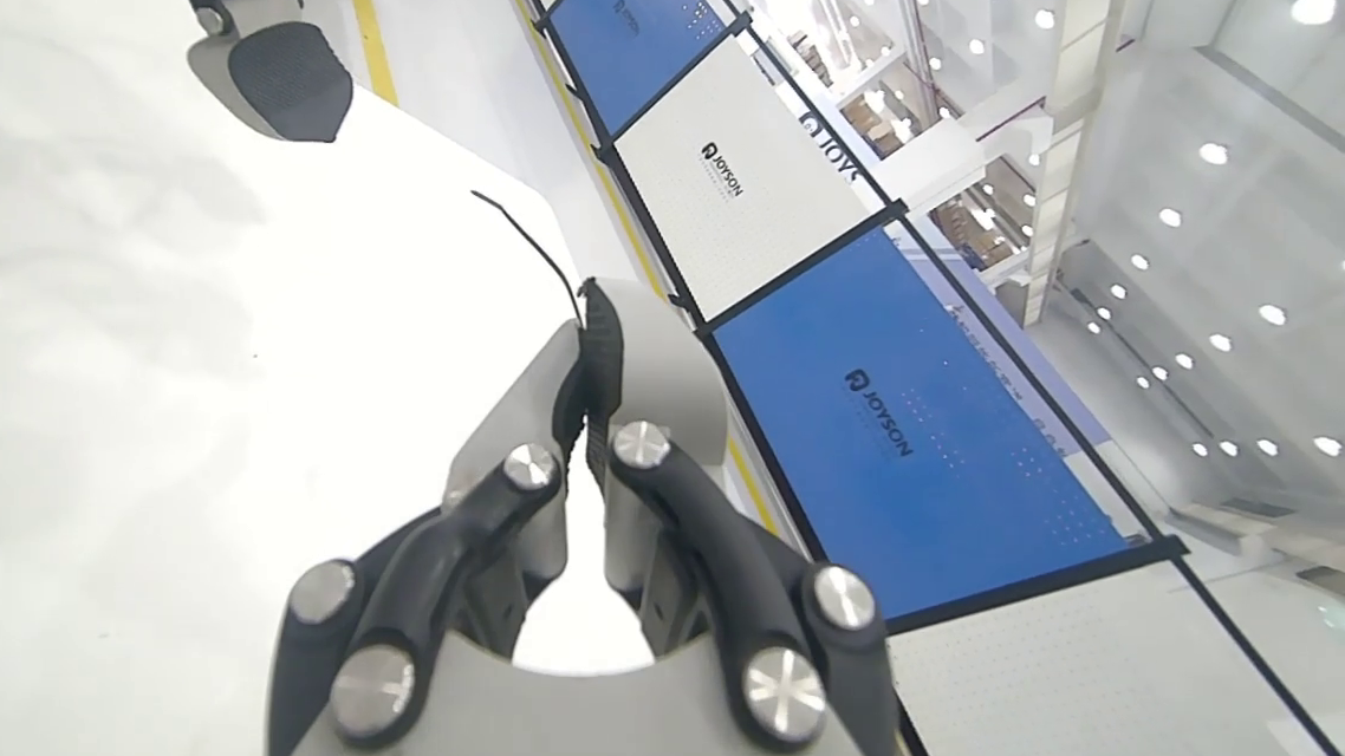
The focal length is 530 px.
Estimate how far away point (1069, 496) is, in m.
1.448
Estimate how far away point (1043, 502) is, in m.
1.480
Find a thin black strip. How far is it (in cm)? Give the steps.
Location: (733, 28)
Edge pixels: (613, 133), (747, 15)
Span in pixels = √((747 − 613)² + (133 − 15)²) = 179 px
Physical span ≈ 90.6 cm
Depth = focal length × physical span ÷ span in pixels = 530 × 90.6 ÷ 179 = 268.3 cm
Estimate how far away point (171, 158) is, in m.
0.316
